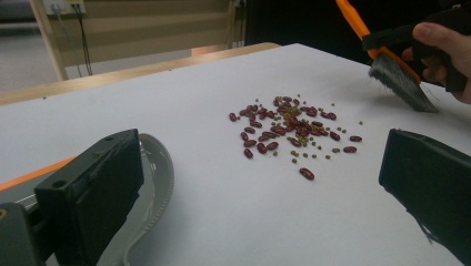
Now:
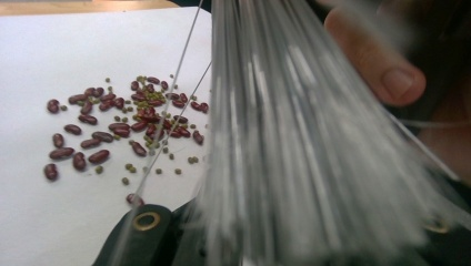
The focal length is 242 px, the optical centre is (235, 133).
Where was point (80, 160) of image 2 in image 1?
[263, 147]
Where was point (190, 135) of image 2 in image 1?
[328, 134]
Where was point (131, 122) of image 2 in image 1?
[283, 126]
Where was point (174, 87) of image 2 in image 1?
[303, 102]
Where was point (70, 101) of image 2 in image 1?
[240, 113]
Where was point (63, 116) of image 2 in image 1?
[240, 123]
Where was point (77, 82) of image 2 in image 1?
[239, 102]
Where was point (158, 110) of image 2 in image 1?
[298, 118]
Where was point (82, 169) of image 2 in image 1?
[265, 152]
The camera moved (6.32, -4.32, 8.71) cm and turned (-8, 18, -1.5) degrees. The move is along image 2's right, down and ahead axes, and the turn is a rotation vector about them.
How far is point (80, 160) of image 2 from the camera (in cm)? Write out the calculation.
Same point in image 1: (263, 147)
Lens distortion: small
Without the rotation = (263, 147) rotated by (8, -18, 1.5) degrees = (186, 113)
Shift in x = 186 − 80 = 106 px
Pixels from centre = 186 − 235 = -49 px
Depth = (focal length × move right − pixels from centre × move ahead) ÷ shift = (242 × 6.32 − (-49) × 8.71) ÷ 106 = (1529.44 − (-426.79)) ÷ 106 = 1956.23 ÷ 106 = 18.5 cm
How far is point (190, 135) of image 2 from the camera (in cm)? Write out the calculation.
Same point in image 1: (328, 134)
Lens distortion: small
Without the rotation = (328, 134) rotated by (8, -18, 1.5) degrees = (248, 102)
Shift in x = 248 − 190 = 58 px
Pixels from centre = 248 − 235 = 13 px
Depth = (focal length × move right − pixels from centre × move ahead) ÷ shift = (242 × 6.32 − 13 × 8.71) ÷ 58 = (1529.44 − 113.23) ÷ 58 = 1416.21 ÷ 58 = 24.4 cm
